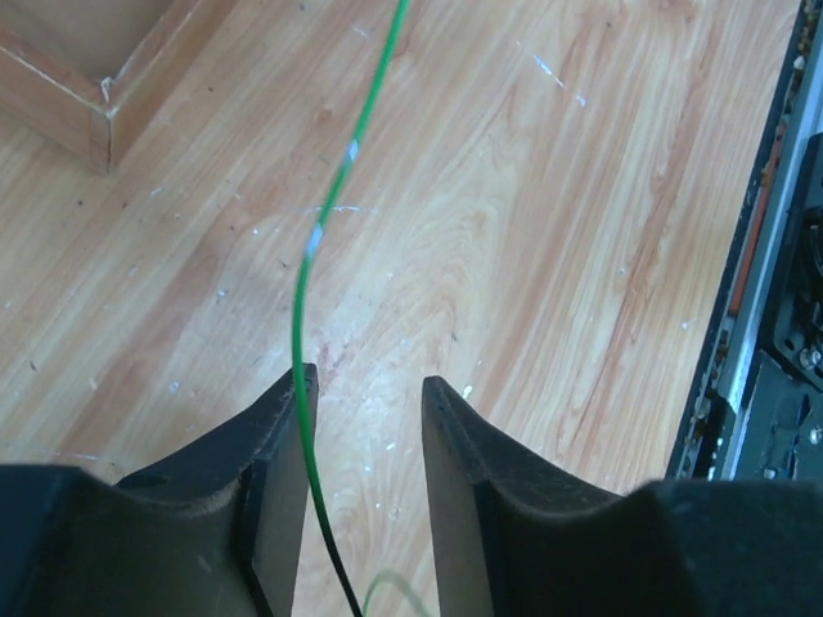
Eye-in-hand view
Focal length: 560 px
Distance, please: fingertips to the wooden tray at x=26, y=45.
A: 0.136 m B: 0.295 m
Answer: A
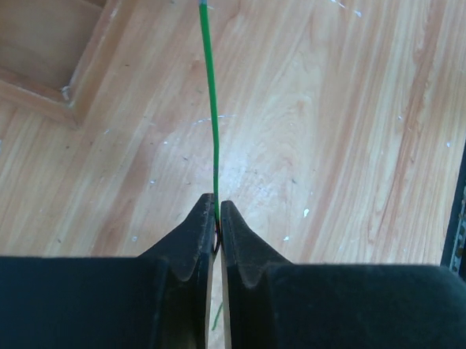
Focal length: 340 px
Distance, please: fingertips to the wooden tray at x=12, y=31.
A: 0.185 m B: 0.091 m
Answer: A
